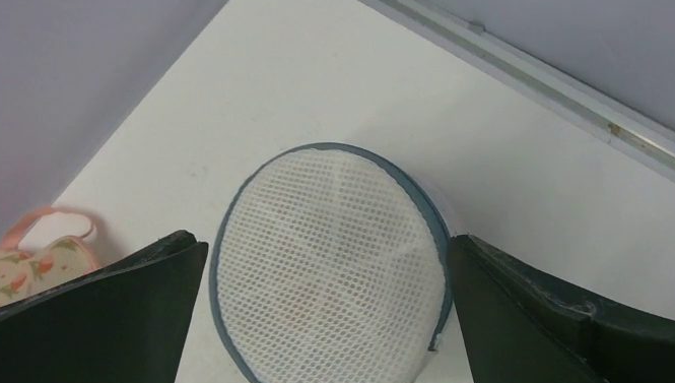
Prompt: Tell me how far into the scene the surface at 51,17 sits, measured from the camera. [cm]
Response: around 49 cm

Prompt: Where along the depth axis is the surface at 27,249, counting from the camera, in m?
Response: around 0.59 m

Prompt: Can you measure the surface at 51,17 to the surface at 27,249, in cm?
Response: around 31 cm

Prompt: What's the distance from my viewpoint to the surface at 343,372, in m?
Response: around 0.25 m

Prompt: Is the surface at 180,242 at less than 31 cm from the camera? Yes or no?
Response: yes

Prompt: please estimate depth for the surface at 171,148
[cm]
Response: around 54 cm

